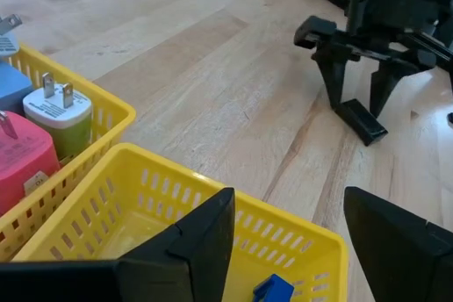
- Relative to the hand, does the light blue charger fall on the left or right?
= left
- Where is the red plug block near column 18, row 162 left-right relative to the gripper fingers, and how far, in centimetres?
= 12.4 to the left
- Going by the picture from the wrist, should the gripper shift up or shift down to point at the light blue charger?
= up
